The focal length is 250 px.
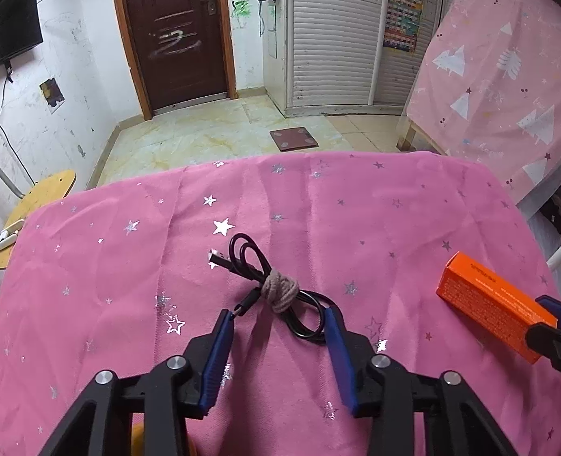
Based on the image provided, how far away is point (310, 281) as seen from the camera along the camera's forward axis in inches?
5.56

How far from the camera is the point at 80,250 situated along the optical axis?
153 millimetres

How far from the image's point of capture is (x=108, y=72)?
4.786ft

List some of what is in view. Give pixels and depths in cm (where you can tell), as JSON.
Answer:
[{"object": "black cable", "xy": [309, 326]}, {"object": "box", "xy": [488, 302], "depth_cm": 10.2}, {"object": "pink-covered bed", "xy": [520, 78]}, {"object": "beige tie", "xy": [281, 292]}, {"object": "pink star cloth", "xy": [358, 221], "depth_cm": 17.1}, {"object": "wooden stool", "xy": [39, 196]}]

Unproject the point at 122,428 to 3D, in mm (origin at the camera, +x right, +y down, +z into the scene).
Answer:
(-51, 62, 48)

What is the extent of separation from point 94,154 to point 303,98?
1.608 meters

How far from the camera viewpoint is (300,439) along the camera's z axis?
0.283 ft

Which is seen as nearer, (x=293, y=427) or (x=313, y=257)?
(x=293, y=427)

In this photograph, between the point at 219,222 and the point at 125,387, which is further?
the point at 219,222

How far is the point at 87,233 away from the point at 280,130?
1.659m

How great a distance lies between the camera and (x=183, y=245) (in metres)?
0.156

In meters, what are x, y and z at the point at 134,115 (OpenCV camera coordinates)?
(-1.361, -1.097, 1.894)

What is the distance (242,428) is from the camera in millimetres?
90

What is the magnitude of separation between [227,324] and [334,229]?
0.095 m

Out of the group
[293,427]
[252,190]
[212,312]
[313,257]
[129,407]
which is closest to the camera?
[129,407]

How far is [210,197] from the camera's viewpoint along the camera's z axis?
0.599 ft

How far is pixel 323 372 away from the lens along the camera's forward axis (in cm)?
10.8

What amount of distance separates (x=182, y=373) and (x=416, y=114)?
1.685m
